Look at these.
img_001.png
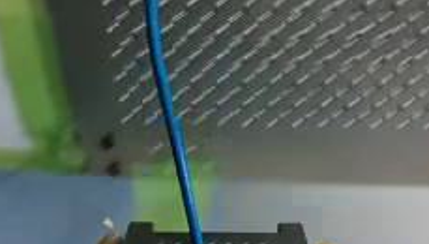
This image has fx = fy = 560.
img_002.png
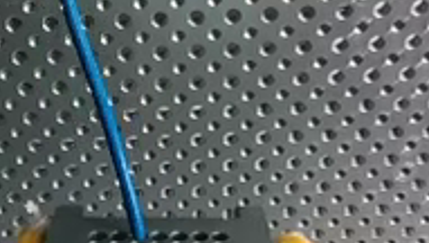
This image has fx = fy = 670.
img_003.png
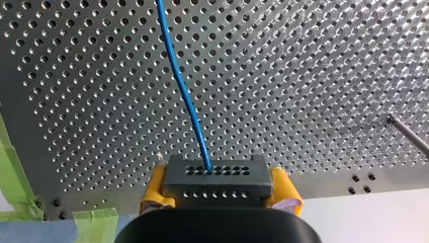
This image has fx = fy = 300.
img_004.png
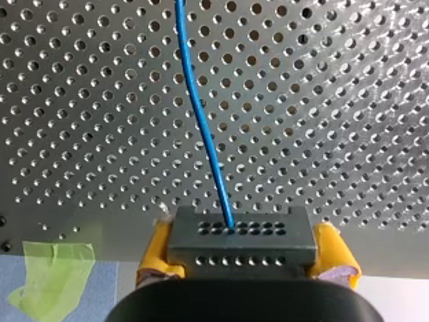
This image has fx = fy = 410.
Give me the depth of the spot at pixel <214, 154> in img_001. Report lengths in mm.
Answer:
480
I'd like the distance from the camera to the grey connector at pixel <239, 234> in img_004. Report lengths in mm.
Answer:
119
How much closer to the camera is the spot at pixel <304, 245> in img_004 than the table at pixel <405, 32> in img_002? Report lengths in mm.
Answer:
276
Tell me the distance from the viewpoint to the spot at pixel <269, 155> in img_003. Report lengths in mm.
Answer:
486
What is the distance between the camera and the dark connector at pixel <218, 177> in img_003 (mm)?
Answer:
116
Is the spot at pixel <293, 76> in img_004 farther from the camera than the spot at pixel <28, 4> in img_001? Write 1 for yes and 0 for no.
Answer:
0
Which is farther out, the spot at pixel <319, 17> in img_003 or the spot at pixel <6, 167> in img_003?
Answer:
spot at pixel <6, 167> in img_003
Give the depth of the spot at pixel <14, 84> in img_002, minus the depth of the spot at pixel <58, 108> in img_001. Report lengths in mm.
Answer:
-79
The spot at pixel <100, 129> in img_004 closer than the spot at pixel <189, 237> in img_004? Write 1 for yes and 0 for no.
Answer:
0
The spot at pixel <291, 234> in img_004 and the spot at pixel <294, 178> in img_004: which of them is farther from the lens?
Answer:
spot at pixel <294, 178> in img_004
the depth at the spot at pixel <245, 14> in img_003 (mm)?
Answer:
360
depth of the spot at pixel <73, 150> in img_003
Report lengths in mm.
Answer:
438
